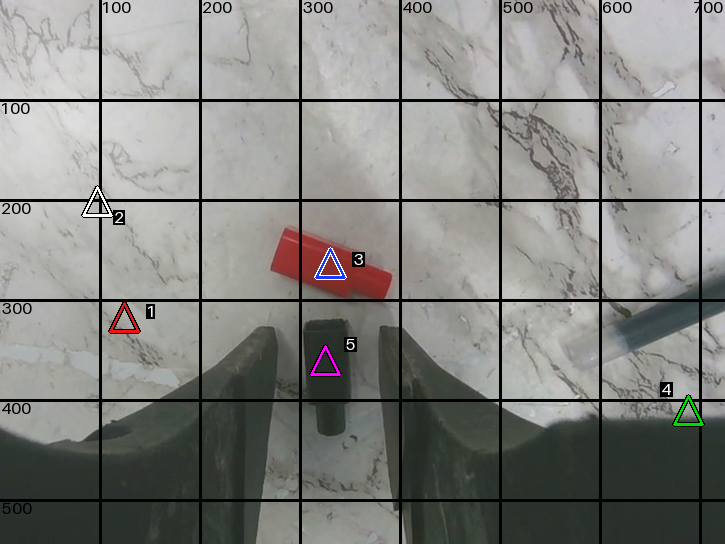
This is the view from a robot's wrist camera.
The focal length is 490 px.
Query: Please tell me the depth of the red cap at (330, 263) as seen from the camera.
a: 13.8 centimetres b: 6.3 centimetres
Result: a
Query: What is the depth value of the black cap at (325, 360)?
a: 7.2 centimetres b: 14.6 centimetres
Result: b
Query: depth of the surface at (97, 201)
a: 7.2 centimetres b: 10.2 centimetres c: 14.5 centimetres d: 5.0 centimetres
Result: c
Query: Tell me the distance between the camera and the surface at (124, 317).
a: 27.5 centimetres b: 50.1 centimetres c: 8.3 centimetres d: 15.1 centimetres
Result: d
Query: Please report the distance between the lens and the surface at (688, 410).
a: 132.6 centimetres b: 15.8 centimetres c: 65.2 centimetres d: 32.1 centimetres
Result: b
